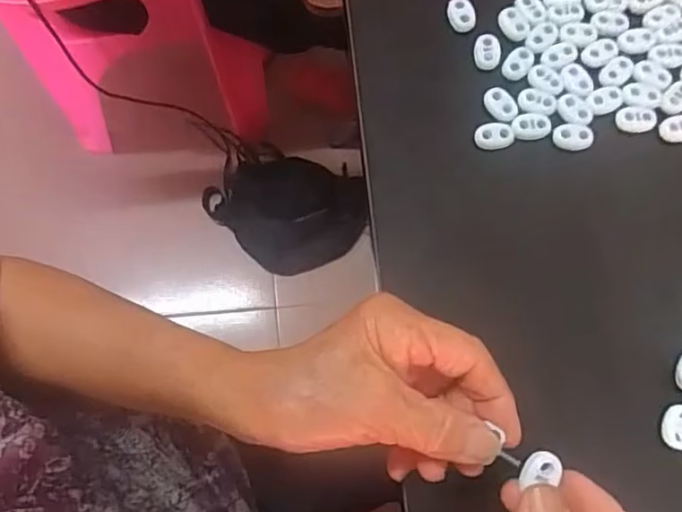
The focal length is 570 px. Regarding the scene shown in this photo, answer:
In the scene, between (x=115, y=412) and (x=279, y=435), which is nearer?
(x=279, y=435)

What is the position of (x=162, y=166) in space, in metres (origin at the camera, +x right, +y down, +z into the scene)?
(-0.375, -0.187, 1.181)

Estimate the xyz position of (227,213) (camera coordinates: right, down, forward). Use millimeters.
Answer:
(-228, -83, 1128)

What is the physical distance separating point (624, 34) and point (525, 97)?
76 mm

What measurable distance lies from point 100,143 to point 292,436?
108.4 centimetres

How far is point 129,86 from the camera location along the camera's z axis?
3.145ft

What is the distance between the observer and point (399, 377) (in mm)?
242

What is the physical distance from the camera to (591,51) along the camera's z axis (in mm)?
367

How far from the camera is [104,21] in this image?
2.732ft

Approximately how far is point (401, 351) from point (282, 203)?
89.0cm

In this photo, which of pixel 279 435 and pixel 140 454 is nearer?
pixel 279 435

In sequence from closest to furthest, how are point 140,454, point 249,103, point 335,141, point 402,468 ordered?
point 402,468
point 140,454
point 249,103
point 335,141

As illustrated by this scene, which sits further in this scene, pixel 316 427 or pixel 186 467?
pixel 186 467

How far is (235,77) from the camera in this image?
99.2 centimetres

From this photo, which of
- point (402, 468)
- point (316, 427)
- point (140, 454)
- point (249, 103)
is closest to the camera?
point (316, 427)

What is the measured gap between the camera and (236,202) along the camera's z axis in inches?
44.34

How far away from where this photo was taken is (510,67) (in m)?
0.362

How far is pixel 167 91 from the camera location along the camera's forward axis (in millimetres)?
979

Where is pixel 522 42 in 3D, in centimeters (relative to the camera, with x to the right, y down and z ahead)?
(10.9, -13.0, 36.6)

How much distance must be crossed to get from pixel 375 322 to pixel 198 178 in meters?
0.969

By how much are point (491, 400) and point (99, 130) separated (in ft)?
3.569

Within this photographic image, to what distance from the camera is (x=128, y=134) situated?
44.26 inches

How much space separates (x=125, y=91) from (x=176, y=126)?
142 mm
